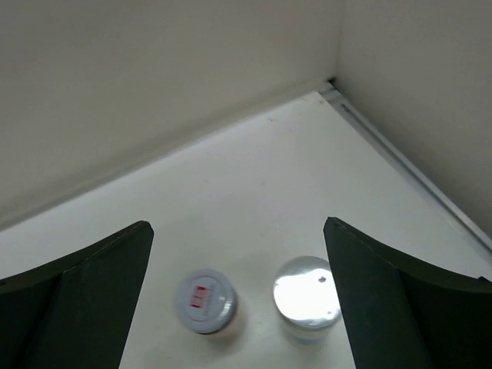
What depth does the camera see the round grey lid near 205,295 at (cm)? Leave out the unit.
30.2
the round grey lid near 205,295, width
Measure in cm. Leave out the unit.
5.8
